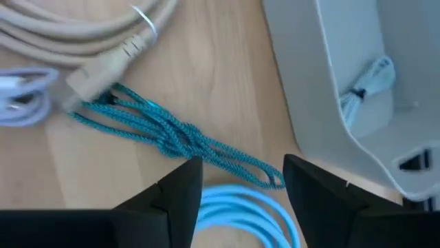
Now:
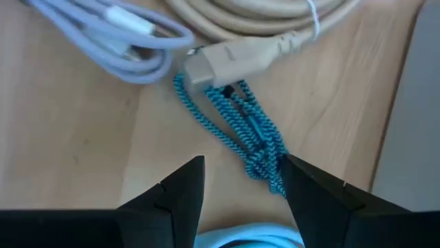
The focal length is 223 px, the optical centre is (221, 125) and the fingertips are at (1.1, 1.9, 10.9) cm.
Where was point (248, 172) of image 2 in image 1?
[163, 153]
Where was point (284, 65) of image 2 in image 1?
[156, 56]
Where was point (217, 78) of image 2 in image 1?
[80, 94]
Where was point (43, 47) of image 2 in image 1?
out of view
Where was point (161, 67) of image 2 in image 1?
[43, 104]
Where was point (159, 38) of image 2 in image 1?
[26, 84]
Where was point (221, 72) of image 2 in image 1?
[82, 89]
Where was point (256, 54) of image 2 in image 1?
[105, 65]
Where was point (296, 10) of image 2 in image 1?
[127, 19]
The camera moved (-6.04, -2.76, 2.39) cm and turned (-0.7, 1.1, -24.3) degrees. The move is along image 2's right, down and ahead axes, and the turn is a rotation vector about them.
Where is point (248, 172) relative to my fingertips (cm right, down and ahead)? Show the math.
Same point in image 1: (163, 153)
Lens distortion: small
Without the rotation = (163, 153) rotated by (0.7, -1.1, 24.3) degrees = (153, 123)
Disparity in x = 153 − 248 = -95 px
Pixels from centre = 153 − 221 = -68 px
Depth = (focal length × move right − pixels from centre × move ahead) / disparity = (223 × (-6.04) − (-68) × 2.39) / (-95) = (-1346.92 − (-162.52)) / (-95) = -1184.4 / (-95) = 12.5 cm
Right of the camera = (x − centre x) × depth / focal length = (248 − 221) × 12.5 / 223 = 1.5 cm
Down from the camera = (y − centre y) × depth / focal length = (172 − 125) × 12.5 / 223 = 2.6 cm
From the fingertips = (right, down, depth) − fingertips = (1.5, 2.6, 12.5) − (1.1, 1.9, 10.9) = (0.4, 0.7, 1.6) cm
Would the fingertips close on that exact spot? maybe
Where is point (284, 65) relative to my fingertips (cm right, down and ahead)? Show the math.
Same point in image 1: (156, 56)
Lens distortion: small
Without the rotation = (156, 56) rotated by (0.7, -1.1, 24.3) degrees = (186, 31)
Disparity in x = 186 − 284 = -98 px
Pixels from centre = 186 − 221 = -35 px
Depth = (focal length × move right − pixels from centre × move ahead) / disparity = (223 × (-6.04) − (-35) × 2.39) / (-98) = (-1346.92 − (-83.65)) / (-98) = -1263.27 / (-98) = 12.9 cm
Right of the camera = (x − centre x) × depth / focal length = (284 − 221) × 12.9 / 223 = 3.6 cm
Down from the camera = (y − centre y) × depth / focal length = (65 − 125) × 12.9 / 223 = -3.5 cm
From the fingertips = (right, down, depth) − fingertips = (3.6, -3.5, 12.9) − (1.1, 1.9, 10.9) = (2.5, -5.4, 2.0) cm
Would the fingertips close on that exact spot? no
